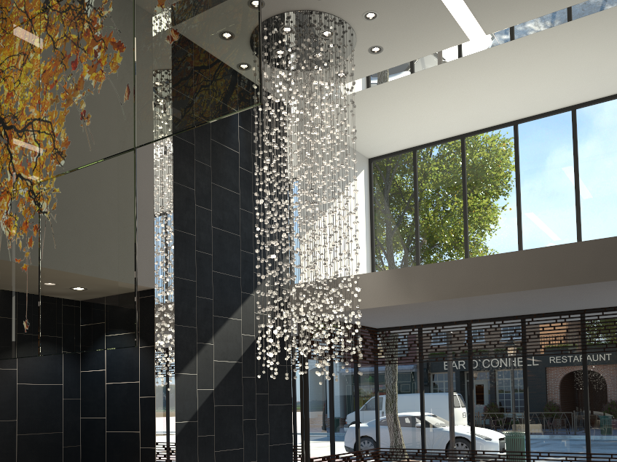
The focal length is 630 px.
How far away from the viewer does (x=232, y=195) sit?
8478 millimetres

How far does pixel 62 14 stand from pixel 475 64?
7620 millimetres

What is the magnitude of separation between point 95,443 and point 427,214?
22.1ft

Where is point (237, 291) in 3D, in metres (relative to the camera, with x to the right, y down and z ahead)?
(-0.93, 0.78, 8.19)

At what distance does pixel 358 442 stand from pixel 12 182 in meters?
8.86

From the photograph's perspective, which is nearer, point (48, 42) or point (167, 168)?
point (48, 42)

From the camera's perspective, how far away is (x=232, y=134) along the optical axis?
870 cm

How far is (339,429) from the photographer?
9.71 metres

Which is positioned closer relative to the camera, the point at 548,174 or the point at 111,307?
the point at 111,307

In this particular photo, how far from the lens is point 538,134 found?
1044 centimetres

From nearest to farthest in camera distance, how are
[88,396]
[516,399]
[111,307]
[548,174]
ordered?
1. [111,307]
2. [88,396]
3. [516,399]
4. [548,174]

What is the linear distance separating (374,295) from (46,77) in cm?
695

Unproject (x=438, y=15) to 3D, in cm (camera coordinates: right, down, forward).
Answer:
(151, -242, 799)

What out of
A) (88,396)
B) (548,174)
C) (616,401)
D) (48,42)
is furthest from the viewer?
(548,174)

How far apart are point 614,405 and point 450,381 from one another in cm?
250

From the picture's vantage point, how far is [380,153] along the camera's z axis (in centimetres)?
1186

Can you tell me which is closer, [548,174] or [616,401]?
[616,401]

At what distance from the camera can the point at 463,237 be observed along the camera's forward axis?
10.7 metres

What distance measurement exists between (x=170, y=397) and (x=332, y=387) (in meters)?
3.45

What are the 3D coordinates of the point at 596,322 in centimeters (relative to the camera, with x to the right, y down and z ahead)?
(423, 134, 918)

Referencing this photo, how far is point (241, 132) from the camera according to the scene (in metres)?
8.89

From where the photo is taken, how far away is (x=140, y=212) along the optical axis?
7.06 m

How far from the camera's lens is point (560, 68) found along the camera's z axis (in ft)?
30.1
